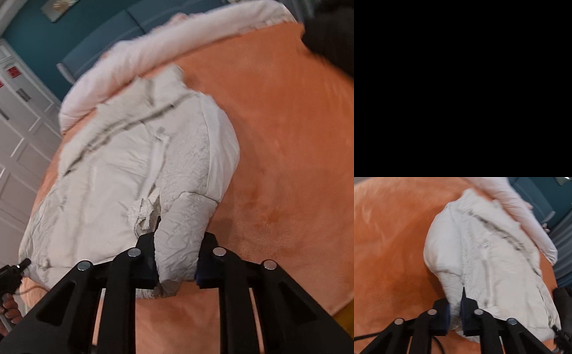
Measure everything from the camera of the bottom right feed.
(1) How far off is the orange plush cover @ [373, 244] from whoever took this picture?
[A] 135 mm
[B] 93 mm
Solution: [A] 135 mm
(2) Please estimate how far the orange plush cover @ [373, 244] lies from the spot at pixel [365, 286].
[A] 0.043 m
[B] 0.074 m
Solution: [B] 0.074 m
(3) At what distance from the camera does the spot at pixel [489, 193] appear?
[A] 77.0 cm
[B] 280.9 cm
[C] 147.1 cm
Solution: [A] 77.0 cm
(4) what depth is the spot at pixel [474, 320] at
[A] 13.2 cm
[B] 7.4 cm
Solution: [B] 7.4 cm
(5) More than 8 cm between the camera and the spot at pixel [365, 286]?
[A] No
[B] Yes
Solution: [B] Yes
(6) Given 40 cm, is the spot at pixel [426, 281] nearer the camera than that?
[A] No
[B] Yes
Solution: [B] Yes
